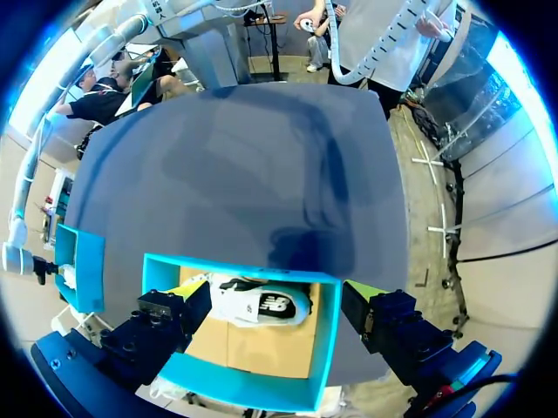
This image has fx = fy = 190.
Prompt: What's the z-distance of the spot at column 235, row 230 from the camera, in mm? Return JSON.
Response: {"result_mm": 441}

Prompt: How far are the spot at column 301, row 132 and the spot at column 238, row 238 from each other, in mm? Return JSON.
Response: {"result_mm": 343}

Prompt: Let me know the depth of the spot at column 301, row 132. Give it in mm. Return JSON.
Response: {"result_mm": 500}

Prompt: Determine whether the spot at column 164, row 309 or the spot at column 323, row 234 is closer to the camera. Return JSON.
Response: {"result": "spot at column 164, row 309"}

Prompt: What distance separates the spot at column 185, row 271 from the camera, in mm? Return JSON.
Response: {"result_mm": 420}

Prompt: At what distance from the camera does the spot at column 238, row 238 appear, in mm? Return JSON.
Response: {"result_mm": 435}

